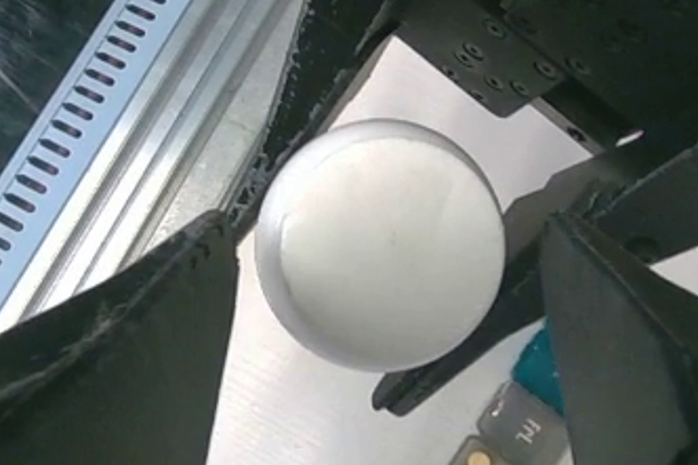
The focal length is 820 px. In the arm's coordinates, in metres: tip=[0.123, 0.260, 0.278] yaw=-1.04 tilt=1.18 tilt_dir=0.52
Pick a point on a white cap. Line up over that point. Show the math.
White cap: at (379, 234)
Going straight down, the gripper lands at: (390, 231)
Gap right in the image ~ -0.002 m
Gap up in the image ~ -0.002 m
Image right, in the arm's axes = (cos(yaw), sin(yaw)) = (cos(-1.04), sin(-1.04)) = (0.506, -0.862)
Image up, in the arm's axes = (-sin(yaw), cos(yaw)) = (0.862, 0.506)
Move = gap right * image right + gap up * image up = -0.002 * (0.506, -0.862) + (-0.002) * (0.862, 0.506) = (-0.003, 0.001) m
Target = tip + move = (0.123, 0.260) + (-0.003, 0.001) = (0.120, 0.261) m
Distance to move = sqrt((-0.003)**2 + 0.001**2) = 0.003 m
Lined up already (within 0.02 m)? 0.003 < 0.02, so yes
